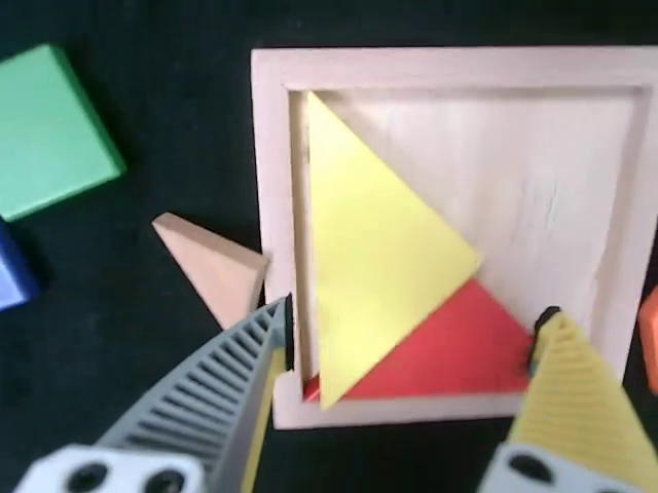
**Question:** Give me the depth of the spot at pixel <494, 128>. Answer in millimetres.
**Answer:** About 137 mm.

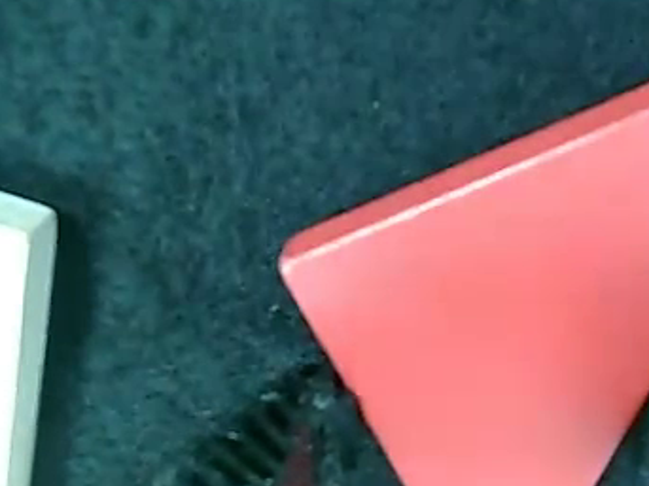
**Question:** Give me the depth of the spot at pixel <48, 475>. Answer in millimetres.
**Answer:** About 129 mm.

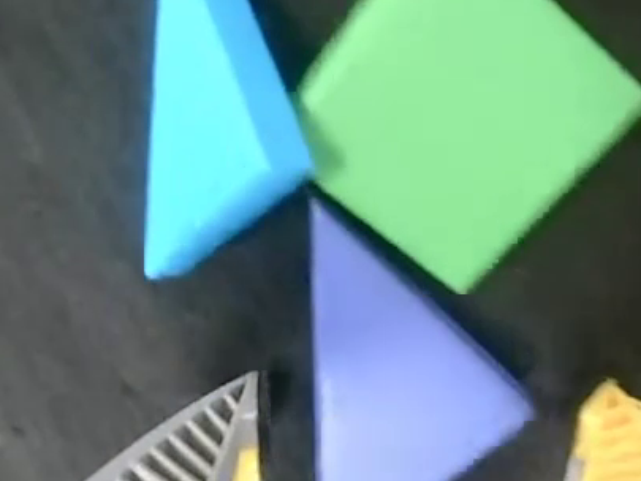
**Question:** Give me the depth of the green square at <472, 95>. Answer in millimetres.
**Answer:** About 94 mm.

